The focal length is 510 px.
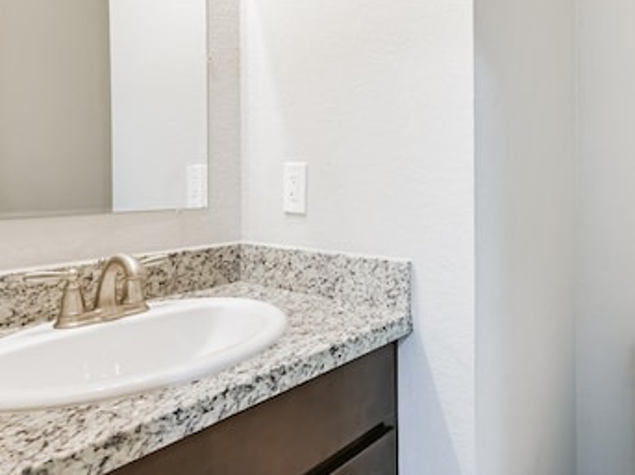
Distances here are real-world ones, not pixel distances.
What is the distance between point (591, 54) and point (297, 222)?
94 centimetres

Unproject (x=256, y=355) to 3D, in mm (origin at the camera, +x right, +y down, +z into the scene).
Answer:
(-83, 175, 829)

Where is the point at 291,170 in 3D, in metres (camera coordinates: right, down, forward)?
(-0.05, -0.16, 1.23)

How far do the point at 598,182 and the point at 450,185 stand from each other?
2.16ft

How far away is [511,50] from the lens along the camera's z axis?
39.3 inches

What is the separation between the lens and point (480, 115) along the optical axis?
35.6 inches

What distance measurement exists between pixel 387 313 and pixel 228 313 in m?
0.32

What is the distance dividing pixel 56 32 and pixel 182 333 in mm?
651

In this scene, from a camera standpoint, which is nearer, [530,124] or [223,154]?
[530,124]

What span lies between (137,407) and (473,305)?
561 millimetres

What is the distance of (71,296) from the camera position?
1033 millimetres

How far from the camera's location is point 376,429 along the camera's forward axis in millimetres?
1032

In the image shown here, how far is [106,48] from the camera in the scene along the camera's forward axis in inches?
45.3

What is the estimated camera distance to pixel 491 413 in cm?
101

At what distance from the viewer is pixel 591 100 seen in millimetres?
1294

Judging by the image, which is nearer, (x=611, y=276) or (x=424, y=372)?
(x=424, y=372)

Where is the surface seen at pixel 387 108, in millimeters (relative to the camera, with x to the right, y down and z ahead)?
(148, -269, 1021)

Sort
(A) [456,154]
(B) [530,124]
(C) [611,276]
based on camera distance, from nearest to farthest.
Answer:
(A) [456,154] → (B) [530,124] → (C) [611,276]

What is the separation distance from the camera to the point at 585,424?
143 centimetres

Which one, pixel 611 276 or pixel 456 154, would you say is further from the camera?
pixel 611 276

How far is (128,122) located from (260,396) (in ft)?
2.39

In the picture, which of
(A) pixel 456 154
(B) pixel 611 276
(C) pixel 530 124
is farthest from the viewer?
(B) pixel 611 276

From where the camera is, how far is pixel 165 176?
4.12 ft
